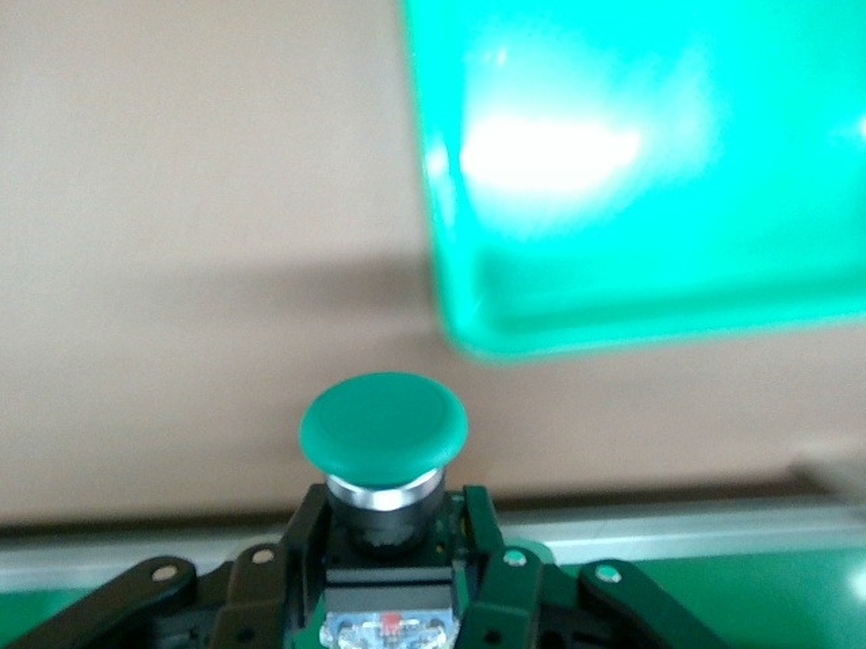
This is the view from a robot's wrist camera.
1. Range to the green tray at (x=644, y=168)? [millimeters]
261mm
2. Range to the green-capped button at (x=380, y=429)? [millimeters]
124mm
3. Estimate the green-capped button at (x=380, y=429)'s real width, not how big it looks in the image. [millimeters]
40mm
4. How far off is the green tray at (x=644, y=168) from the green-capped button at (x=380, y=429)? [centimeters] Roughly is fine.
21cm
